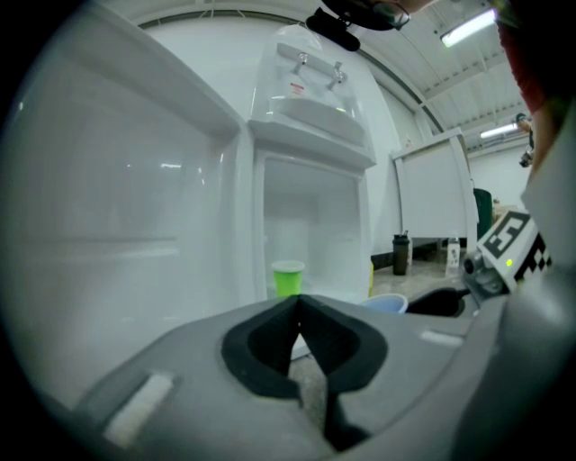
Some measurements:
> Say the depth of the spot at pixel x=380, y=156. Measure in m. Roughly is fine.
0.81 m.
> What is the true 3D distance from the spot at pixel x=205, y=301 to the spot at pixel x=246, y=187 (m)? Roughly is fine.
0.15 m.
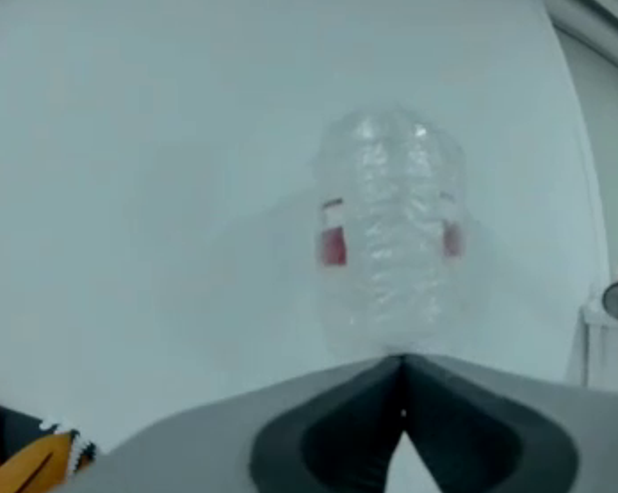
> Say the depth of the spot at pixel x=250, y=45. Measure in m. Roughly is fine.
0.73 m.
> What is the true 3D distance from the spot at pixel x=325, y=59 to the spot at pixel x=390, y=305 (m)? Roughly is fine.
0.77 m.
